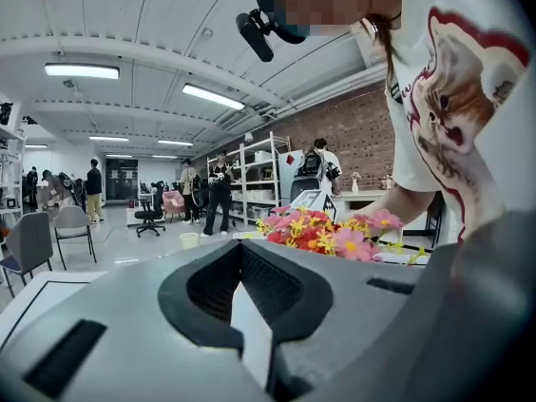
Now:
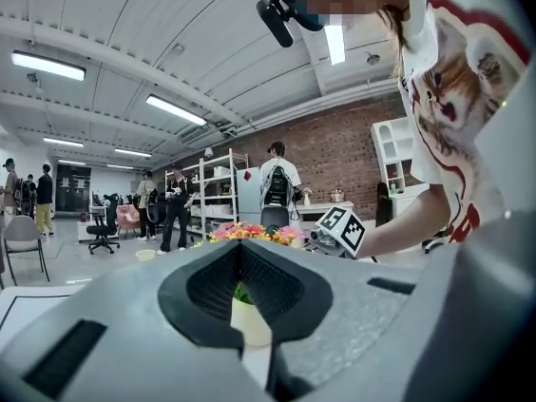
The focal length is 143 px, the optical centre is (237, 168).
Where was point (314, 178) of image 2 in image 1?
[363, 161]
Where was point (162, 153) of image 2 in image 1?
[202, 141]
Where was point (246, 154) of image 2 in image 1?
[288, 137]
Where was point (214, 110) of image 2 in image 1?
[251, 93]
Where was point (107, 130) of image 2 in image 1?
[149, 123]
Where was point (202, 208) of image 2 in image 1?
[244, 193]
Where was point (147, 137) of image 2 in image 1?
[188, 126]
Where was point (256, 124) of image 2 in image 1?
[296, 105]
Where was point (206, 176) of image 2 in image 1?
[247, 161]
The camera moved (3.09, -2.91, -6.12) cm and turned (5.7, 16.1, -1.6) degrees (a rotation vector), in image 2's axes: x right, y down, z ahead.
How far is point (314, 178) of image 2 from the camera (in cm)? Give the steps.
Same point in image 1: (363, 161)
Lens distortion: too large to triangulate
Depth ≈ 261.4 cm
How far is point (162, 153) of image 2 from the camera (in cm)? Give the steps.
Same point in image 1: (202, 141)
Lens distortion: too large to triangulate
Depth ≈ 523.7 cm
